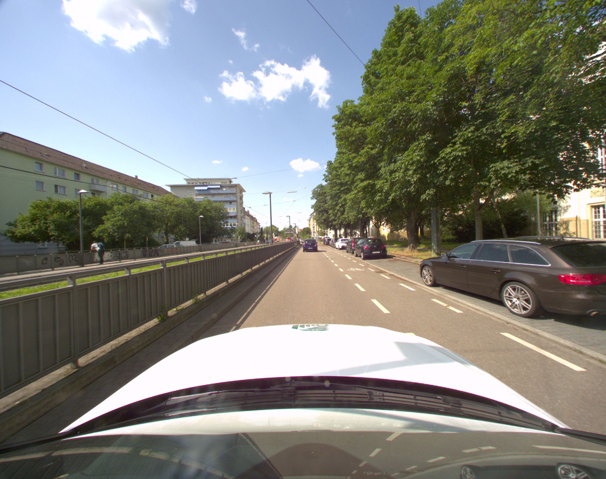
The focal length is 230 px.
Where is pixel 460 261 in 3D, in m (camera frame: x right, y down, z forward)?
(3.90, 0.57, 5.76)

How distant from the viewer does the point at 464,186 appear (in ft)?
38.1

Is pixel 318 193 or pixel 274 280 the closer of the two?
pixel 274 280

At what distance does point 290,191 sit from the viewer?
99.7 ft

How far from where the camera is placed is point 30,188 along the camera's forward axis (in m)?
32.3

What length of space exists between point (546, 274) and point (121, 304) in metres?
6.48

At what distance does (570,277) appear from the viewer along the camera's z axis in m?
3.55

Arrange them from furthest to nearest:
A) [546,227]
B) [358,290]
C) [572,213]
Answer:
[546,227], [572,213], [358,290]

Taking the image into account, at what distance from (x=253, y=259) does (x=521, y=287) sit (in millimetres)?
8348

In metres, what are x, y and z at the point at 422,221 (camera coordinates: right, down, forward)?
(13.33, -1.92, 26.18)

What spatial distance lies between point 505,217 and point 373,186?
1867 centimetres

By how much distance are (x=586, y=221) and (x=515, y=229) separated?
566 cm

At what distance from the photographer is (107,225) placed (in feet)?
84.5

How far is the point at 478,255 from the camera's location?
542 cm

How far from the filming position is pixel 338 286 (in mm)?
7236

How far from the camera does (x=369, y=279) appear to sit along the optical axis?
852 centimetres

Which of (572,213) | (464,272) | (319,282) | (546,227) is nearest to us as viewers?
(464,272)

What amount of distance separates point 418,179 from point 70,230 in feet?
119

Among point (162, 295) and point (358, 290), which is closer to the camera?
point (162, 295)

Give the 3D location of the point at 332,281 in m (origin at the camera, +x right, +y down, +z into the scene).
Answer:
(0.89, 1.54, 8.09)

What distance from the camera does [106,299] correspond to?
2.67 meters

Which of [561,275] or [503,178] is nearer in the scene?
[561,275]

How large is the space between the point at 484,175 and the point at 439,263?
505 centimetres
